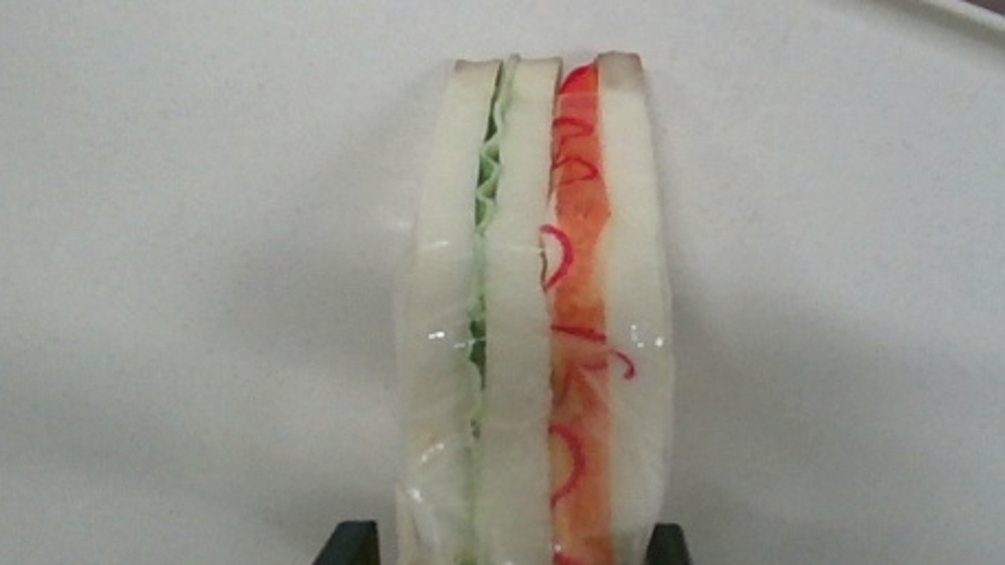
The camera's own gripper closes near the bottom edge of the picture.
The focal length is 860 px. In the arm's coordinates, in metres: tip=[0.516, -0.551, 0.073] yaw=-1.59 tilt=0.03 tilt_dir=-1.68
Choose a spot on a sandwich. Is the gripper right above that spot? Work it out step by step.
Sandwich: pixel (537, 410)
Going straight down, the gripper lands at: (514, 561)
Gap right in the picture ≈ 0.004 m
Gap up in the picture ≈ 0.032 m
Picture right, in the arm's axes = (cos(yaw), sin(yaw)) = (cos(-1.59), sin(-1.59)) = (-0.019, -1.000)
Picture up, in the arm's axes = (-sin(yaw), cos(yaw)) = (1.000, -0.019)
Move = gap right × picture right + gap up × picture up = 0.004 × (-0.019, -1.000) + 0.032 × (1.000, -0.019) = (0.032, -0.005) m
Target = tip + move = (0.516, -0.551) + (0.032, -0.005) = (0.548, -0.556) m
Distance to move = √(0.032² + (-0.005)²) = 0.032 m
Lined up (within 0.02 m)? 0.032 ≥ 0.02, so no
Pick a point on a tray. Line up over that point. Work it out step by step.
Tray: pixel (133, 190)
Going straight down, the gripper lands at: (514, 561)
Gap right in the picture ≈ -0.098 m
Gap up in the picture ≈ 0.068 m
Picture right, in the arm's axes = (cos(yaw), sin(yaw)) = (cos(-1.59), sin(-1.59)) = (-0.019, -1.000)
Picture up, in the arm's axes = (-sin(yaw), cos(yaw)) = (1.000, -0.019)
Move = gap right × picture right + gap up × picture up = -0.098 × (-0.019, -1.000) + 0.068 × (1.000, -0.019) = (0.070, 0.097) m
Target = tip + move = (0.516, -0.551) + (0.070, 0.097) = (0.586, -0.454) m
Distance to move = √(0.070² + 0.097²) = 0.120 m
Already lined up (within 0.02 m)? 0.120 ≥ 0.02, so no
